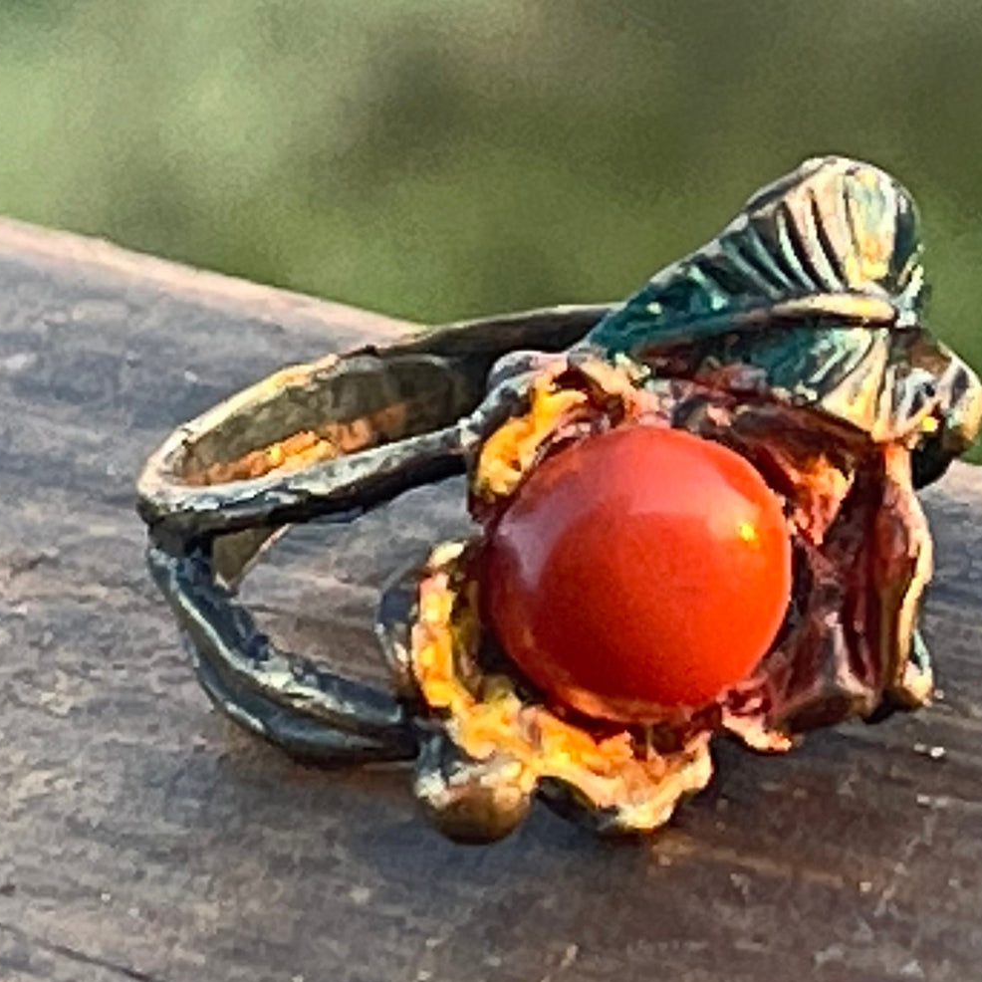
* **the split ring shank z distance from camera:** 11.4 cm
* **the split ring shank width:** 1.3 cm
